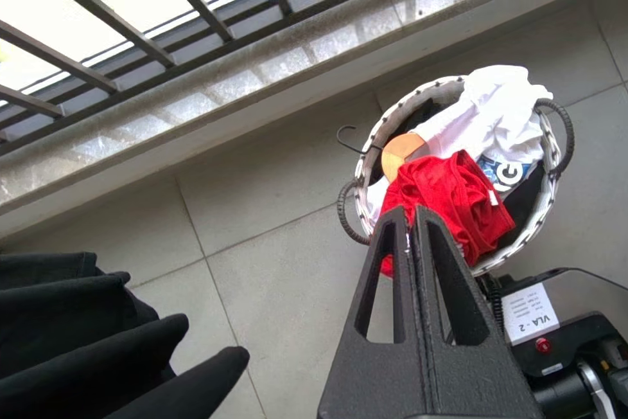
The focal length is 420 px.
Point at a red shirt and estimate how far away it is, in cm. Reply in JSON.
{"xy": [454, 195], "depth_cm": 69.1}
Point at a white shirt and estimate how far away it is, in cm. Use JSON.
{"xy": [493, 115], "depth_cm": 75.0}
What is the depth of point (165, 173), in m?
1.206
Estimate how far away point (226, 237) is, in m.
1.202
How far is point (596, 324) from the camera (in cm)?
82.9
